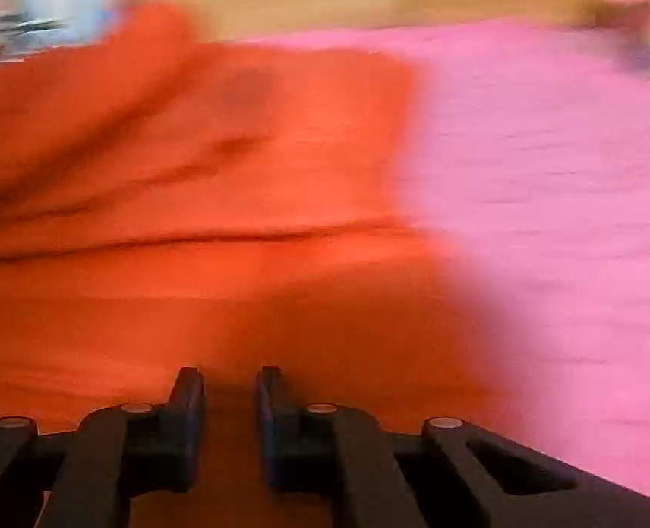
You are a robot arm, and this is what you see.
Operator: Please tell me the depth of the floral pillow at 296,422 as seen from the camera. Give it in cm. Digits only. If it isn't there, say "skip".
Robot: skip
Operator: Point to the pink cloth. If it isn't there, say "skip".
Robot: 604,214
Operator: How far back from the lens is the point at 58,510 in cm? Digits only.
Robot: 6.0
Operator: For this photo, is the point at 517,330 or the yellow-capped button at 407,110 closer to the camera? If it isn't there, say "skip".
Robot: skip
